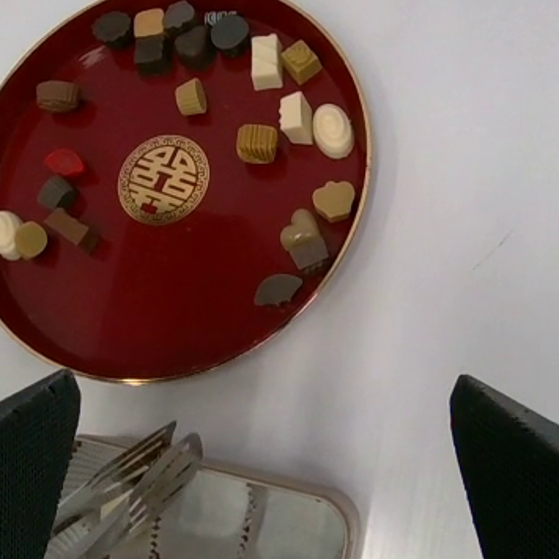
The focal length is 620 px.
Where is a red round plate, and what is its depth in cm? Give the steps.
Position in the image: (156, 306)
Edge pixels: (6, 328), (325, 32)
Span in pixels = √((325 - 6)² + (328 - 32)²) = 435 px
Actual span ≈ 29.9 cm
Depth = focal length × actual span / span in pixels = 620 × 29.9 / 435 = 42.6 cm
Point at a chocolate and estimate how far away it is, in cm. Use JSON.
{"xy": [230, 32], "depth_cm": 45.1}
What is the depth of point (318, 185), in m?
0.417
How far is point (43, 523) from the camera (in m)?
0.127
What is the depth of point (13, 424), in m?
0.113
